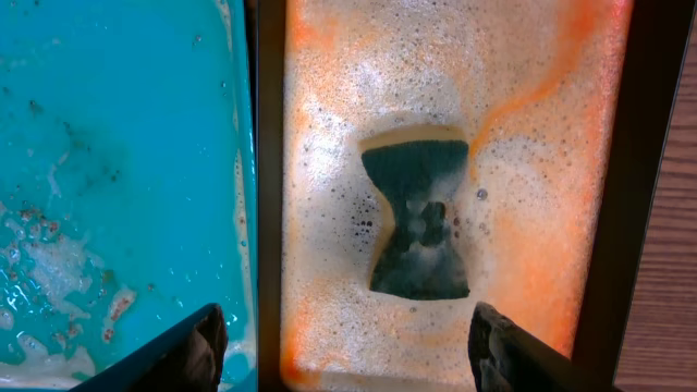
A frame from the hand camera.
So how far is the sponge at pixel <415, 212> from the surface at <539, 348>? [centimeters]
11.2
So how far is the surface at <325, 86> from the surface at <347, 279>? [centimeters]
11.2
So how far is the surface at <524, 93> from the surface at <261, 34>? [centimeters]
14.2
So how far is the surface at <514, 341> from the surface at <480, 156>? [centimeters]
13.6
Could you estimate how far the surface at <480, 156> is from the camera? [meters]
0.192
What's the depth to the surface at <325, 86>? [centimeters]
19.1
